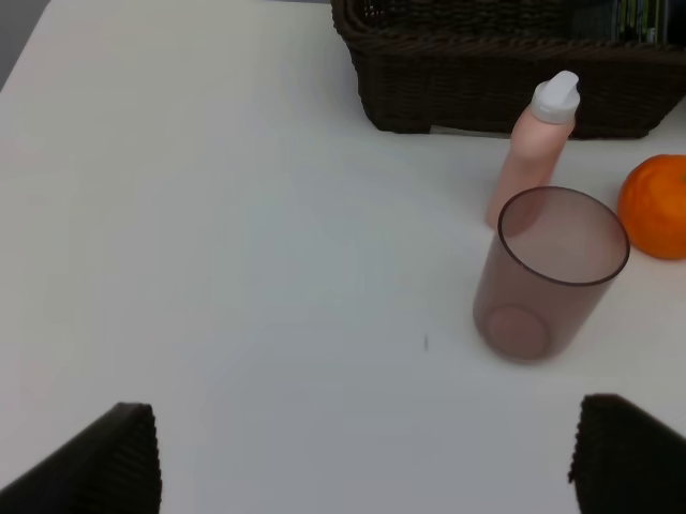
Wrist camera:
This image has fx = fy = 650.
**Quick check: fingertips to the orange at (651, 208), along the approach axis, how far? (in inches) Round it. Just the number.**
12

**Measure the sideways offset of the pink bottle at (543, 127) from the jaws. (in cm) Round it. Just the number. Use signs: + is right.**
+12

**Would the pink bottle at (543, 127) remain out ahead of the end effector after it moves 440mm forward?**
No

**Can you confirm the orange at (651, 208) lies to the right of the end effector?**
Yes

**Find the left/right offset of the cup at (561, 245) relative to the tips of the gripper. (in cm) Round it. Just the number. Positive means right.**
+12

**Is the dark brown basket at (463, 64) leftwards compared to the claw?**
No

